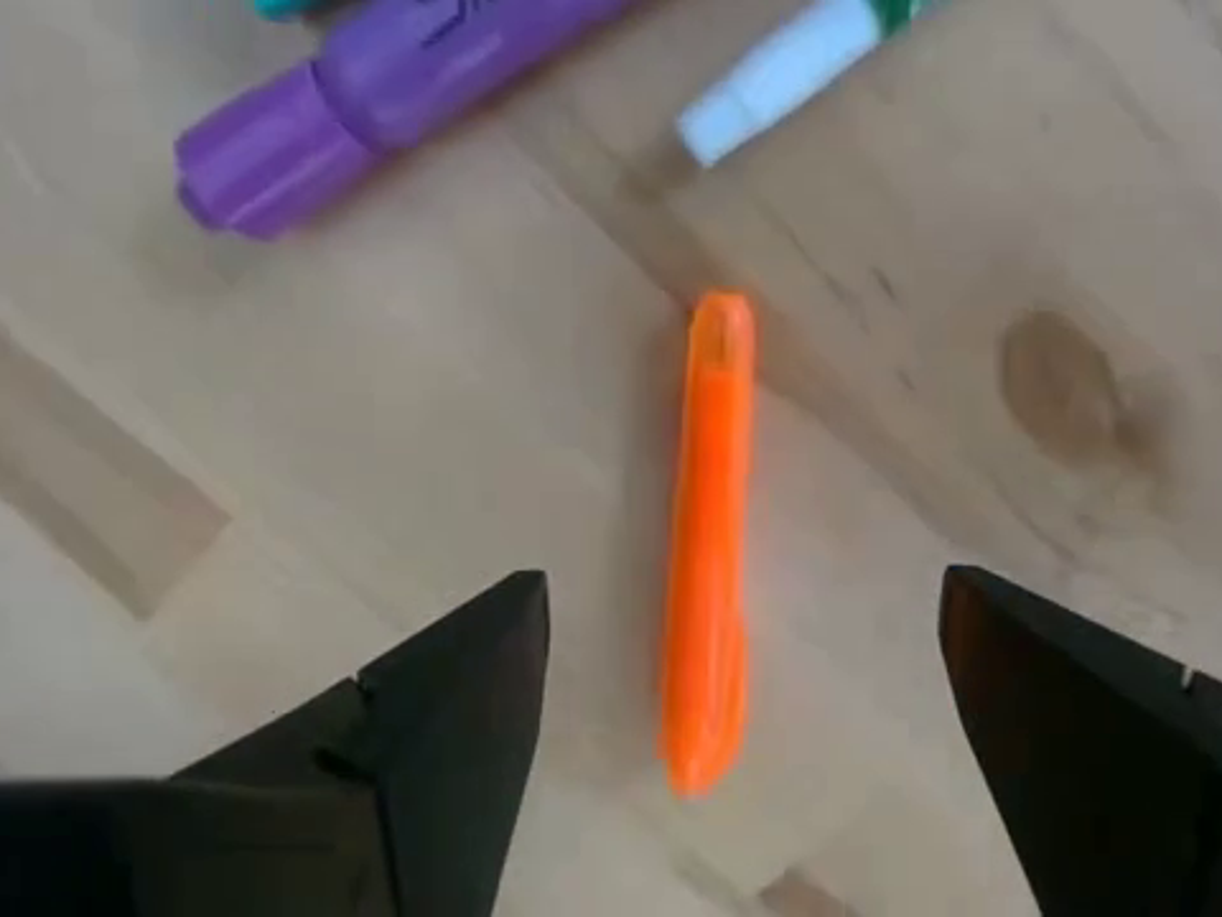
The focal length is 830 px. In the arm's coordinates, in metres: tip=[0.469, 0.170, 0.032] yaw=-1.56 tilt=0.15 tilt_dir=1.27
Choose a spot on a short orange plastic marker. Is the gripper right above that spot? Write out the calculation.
Short orange plastic marker: at (709, 541)
Spot straight below the gripper: (764, 511)
Offset right in the image ≈ -0.009 m
Offset up in the image ≈ -0.002 m
Image right, in the arm's axes = (cos(yaw), sin(yaw)) = (cos(-1.56), sin(-1.56)) = (0.011, -1.000)
Image up, in the arm's axes = (-sin(yaw), cos(yaw)) = (1.000, 0.011)
Move = offset right * image right + offset up * image up = -0.009 * (0.011, -1.000) + (-0.002) * (1.000, 0.011) = (-0.002, 0.009) m
Goal = tip + move = (0.469, 0.170) + (-0.002, 0.009) = (0.467, 0.179) m
Distance to move = sqrt((-0.002)^2 + 0.009^2) = 0.009 m
Lined up (within 0.02 m)? 0.009 < 0.02, so yes
